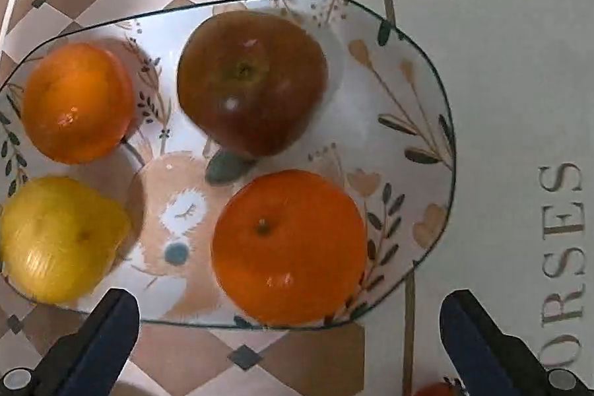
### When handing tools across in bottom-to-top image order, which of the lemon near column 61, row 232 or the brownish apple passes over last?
The brownish apple.

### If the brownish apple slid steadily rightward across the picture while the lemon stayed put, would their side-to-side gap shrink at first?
No.

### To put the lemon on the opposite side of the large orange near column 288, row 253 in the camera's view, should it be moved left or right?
Right.

